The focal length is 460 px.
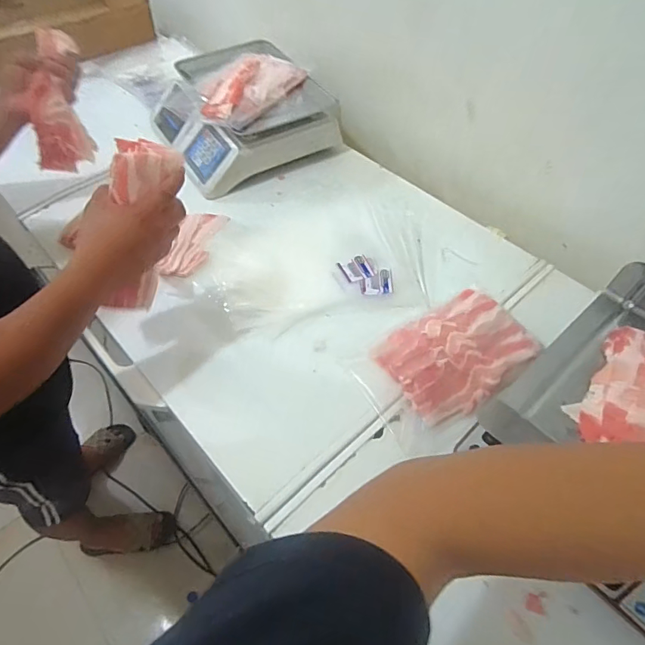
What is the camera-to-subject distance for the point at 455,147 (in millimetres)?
945

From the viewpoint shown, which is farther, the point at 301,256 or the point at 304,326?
the point at 301,256

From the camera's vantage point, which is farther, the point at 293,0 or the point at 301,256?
the point at 293,0

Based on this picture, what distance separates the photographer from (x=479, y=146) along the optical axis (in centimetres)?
90.4

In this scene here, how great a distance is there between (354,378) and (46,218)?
2.277 feet

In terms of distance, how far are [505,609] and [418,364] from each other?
1.001 ft

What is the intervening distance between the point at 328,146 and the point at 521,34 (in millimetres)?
387

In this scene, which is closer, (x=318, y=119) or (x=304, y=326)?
(x=304, y=326)

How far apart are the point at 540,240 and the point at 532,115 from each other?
8.75 inches

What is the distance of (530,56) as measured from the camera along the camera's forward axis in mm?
768

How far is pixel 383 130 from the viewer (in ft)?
3.407

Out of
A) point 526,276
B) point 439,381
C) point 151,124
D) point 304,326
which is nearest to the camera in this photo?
point 439,381

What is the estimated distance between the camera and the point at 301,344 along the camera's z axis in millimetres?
707

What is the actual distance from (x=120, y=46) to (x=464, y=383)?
129.5cm

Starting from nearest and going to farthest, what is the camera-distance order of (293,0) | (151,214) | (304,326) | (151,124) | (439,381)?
(151,214), (439,381), (304,326), (293,0), (151,124)

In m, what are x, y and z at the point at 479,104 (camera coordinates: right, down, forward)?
(0.284, -0.397, 0.858)

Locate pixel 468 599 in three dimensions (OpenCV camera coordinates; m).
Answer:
(0.162, 0.310, 0.519)

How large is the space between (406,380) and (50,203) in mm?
759

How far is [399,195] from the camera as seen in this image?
917mm

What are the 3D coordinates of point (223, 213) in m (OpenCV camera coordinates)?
(-0.194, -0.212, 0.879)

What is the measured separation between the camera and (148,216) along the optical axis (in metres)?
0.560

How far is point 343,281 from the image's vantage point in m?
0.776

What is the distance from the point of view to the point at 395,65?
0.915 m
